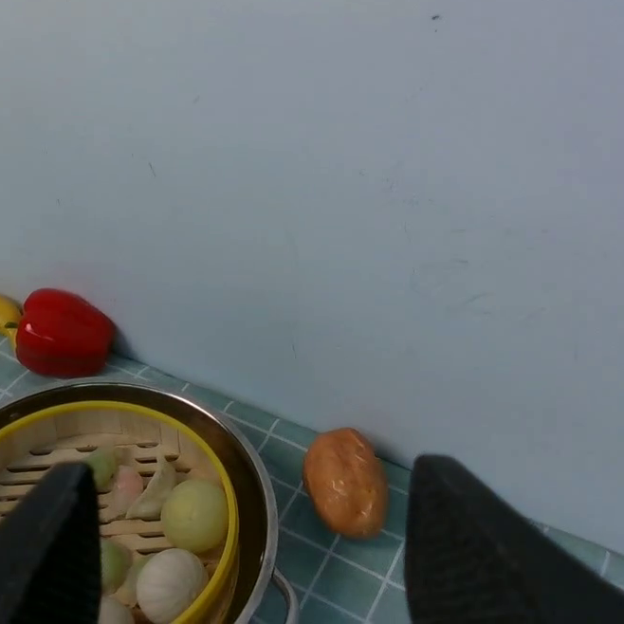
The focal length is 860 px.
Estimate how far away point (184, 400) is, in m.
0.697
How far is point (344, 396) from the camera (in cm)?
72.4
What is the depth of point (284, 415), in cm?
78.1
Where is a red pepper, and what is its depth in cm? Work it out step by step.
Position in the image: (66, 331)
Endpoints: (18, 323), (108, 346)
Size in pixels = √((108 − 18)² + (346 − 323)²) = 93 px
Real size ≈ 8.6 cm
Depth = focal length × real size / size in pixels = 860 × 8.6 / 93 = 79.5 cm
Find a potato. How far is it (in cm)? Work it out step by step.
Position in the image: (344, 473)
Endpoints: (324, 432), (370, 537)
Size in pixels = √((370 − 324)² + (537 − 432)²) = 115 px
Real size ≈ 8.9 cm
Depth = focal length × real size / size in pixels = 860 × 8.9 / 115 = 66.6 cm
